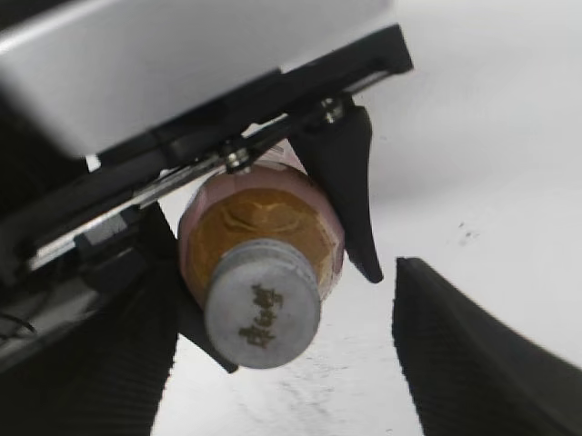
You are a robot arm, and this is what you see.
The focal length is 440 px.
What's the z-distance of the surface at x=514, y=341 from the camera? Approximately 0.081 m.
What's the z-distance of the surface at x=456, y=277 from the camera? Approximately 0.338 m.
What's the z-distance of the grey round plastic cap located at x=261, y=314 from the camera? Approximately 0.103 m.
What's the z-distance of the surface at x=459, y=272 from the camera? Approximately 0.338 m.
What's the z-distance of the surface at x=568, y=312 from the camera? Approximately 0.349 m.
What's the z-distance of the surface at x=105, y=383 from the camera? Approximately 0.075 m.
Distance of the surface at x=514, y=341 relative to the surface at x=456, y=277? Approximately 0.273 m.
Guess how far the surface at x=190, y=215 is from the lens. Approximately 0.151 m.
